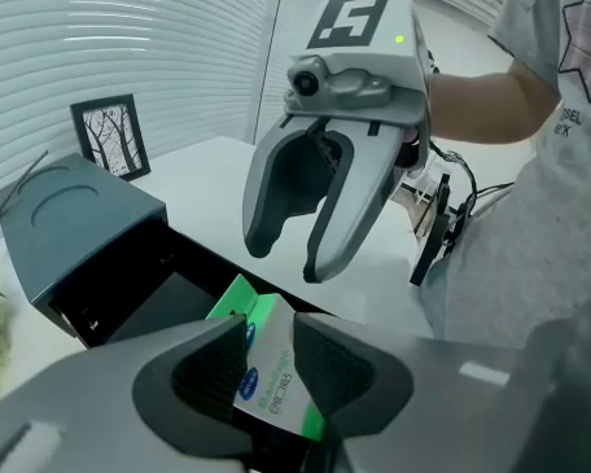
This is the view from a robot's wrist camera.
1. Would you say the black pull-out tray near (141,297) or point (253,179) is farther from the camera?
It would be the black pull-out tray near (141,297).
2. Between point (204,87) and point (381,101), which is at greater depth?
I think point (204,87).
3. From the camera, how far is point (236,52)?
I'd estimate 442 mm.
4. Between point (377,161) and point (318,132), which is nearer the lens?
Closer: point (377,161)
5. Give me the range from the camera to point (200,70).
Close to 373 mm.
